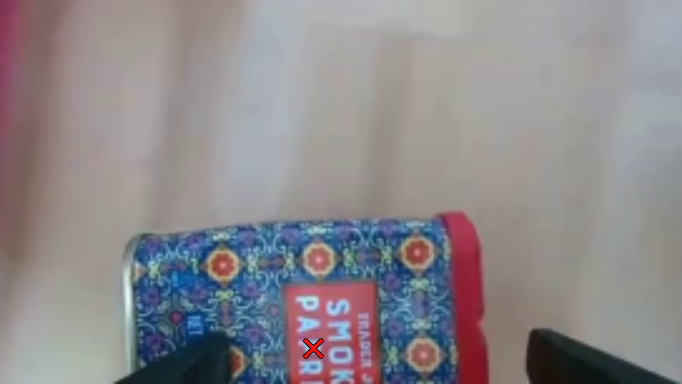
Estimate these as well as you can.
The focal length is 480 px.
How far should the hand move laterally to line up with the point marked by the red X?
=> 1.4 cm left
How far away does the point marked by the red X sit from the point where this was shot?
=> approximately 10.8 cm
